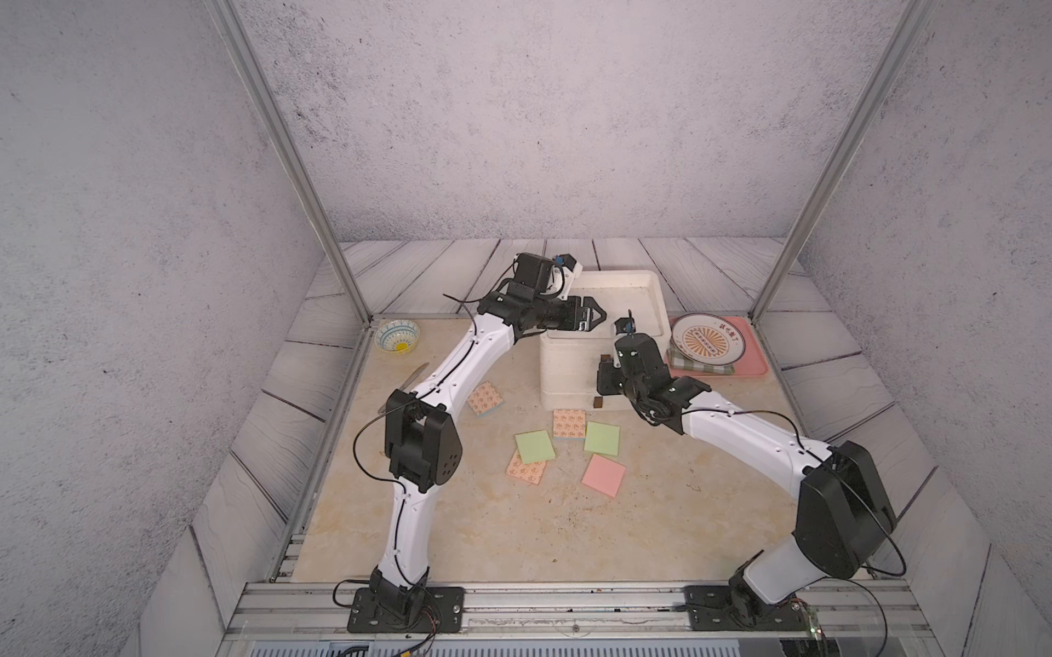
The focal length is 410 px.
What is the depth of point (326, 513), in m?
0.87
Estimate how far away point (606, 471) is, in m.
0.92
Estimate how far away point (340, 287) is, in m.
1.15
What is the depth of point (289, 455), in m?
0.91
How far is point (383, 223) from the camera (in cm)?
104.9
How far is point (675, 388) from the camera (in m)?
0.63
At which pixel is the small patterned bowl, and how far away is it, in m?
(398, 336), 1.174 m
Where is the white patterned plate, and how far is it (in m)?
(713, 339), 1.161 m
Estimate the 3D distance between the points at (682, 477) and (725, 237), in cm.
62.6
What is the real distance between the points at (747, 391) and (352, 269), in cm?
111.0
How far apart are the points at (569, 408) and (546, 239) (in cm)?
44.3
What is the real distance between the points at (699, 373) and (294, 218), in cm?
105.9
